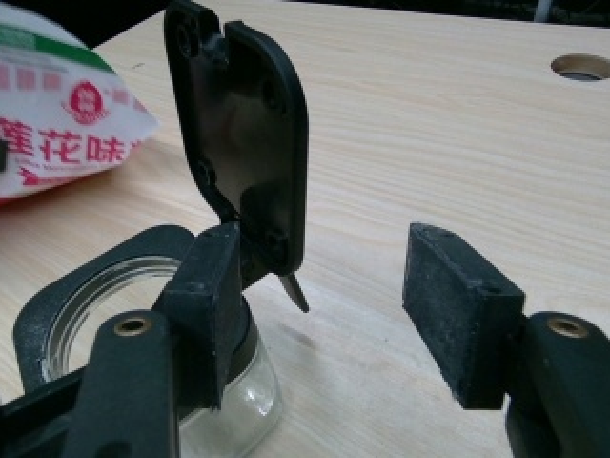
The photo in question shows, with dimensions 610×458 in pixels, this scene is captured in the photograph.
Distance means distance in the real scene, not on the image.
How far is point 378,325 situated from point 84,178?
0.271 meters

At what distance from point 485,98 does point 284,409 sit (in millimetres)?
298

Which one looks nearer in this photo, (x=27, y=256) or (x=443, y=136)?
(x=27, y=256)

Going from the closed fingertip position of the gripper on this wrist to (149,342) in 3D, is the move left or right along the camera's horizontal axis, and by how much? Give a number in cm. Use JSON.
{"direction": "left", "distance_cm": 2.9}

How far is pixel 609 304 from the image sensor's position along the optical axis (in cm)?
21.5

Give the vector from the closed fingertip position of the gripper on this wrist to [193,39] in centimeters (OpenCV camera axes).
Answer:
(-3.7, -6.3, 0.8)

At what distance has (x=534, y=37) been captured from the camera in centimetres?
41.7

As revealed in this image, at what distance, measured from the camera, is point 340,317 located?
0.226 m

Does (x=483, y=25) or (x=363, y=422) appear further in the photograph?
(x=483, y=25)

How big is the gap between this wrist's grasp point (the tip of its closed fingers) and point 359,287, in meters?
0.131

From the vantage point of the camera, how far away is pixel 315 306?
0.233m

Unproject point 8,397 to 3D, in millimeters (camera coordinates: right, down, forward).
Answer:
(-159, 91, 214)

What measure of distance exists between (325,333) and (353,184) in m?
0.119

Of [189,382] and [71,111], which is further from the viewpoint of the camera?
[71,111]

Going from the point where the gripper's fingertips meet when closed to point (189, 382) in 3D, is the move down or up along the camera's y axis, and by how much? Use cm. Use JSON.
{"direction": "down", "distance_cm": 2.2}

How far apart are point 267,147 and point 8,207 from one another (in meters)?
0.319

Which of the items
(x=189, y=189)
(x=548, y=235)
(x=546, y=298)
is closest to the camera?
(x=546, y=298)

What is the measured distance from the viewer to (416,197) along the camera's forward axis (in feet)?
0.926

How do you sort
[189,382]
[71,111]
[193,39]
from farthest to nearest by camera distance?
[71,111] > [193,39] > [189,382]

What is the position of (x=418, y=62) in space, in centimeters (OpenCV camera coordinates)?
(11.1, -16.3, 40.9)

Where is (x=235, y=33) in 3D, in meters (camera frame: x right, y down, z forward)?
(-0.017, -0.046, 0.097)

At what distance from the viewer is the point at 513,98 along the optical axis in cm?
34.9

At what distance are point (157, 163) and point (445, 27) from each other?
13.36 inches

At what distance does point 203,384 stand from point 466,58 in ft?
1.374

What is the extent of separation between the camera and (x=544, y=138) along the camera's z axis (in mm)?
309

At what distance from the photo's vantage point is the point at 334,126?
35.0 centimetres

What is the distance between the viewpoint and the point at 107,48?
530mm
